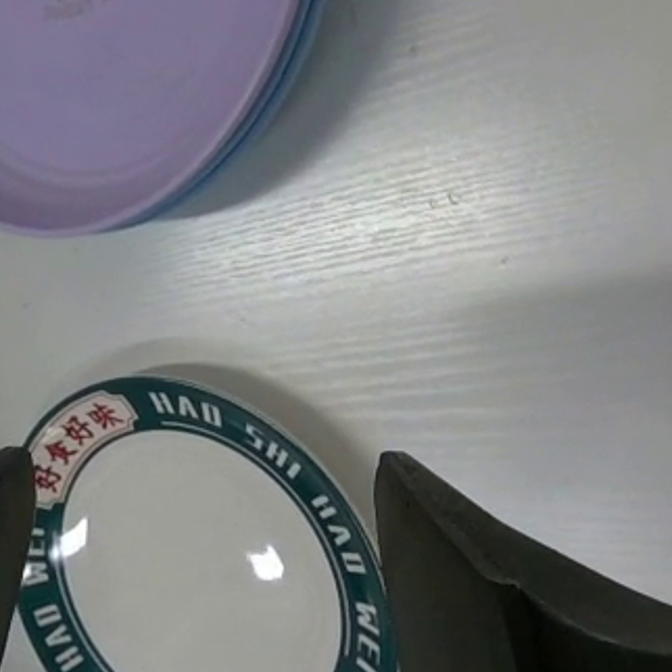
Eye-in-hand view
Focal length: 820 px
> Which way should I jog the tool to line it up with the lavender plate near x=69, y=34, left or right?
left
> How much distance separates the camera from the lavender plate near x=69, y=34? [cm] Leave out the unit.
28.3
